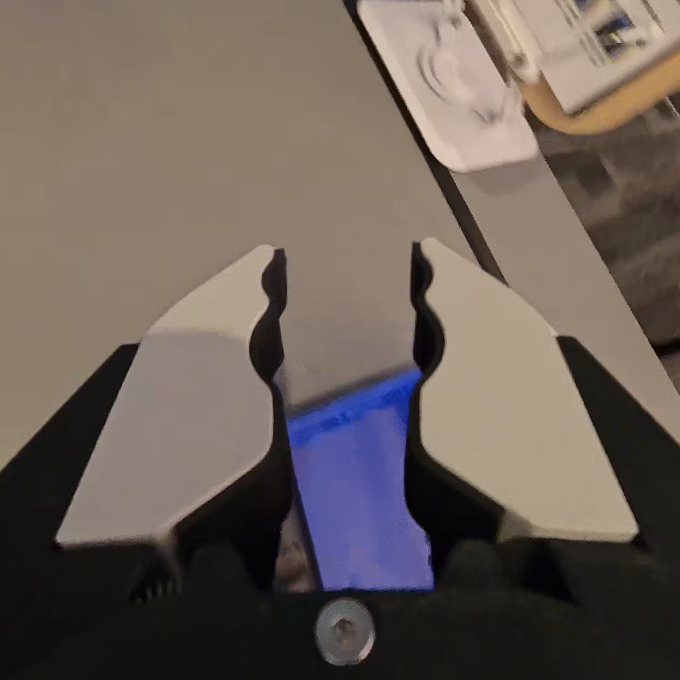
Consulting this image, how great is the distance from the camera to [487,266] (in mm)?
484

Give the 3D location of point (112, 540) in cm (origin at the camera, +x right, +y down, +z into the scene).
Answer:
(-2.8, 2.4, 6.7)

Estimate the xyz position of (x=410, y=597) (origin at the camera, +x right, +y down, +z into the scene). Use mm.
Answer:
(8, 27, 57)

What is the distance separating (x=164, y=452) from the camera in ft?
0.251

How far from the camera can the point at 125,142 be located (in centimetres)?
37.0

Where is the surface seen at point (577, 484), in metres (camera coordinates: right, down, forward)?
(0.033, 0.019, 0.071)

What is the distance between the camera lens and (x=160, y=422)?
0.266 ft

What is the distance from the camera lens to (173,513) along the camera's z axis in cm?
6.9

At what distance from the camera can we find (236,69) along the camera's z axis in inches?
16.84

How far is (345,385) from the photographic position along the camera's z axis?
389mm

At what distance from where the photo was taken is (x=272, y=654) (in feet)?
0.173

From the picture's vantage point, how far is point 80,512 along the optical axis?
0.069 metres
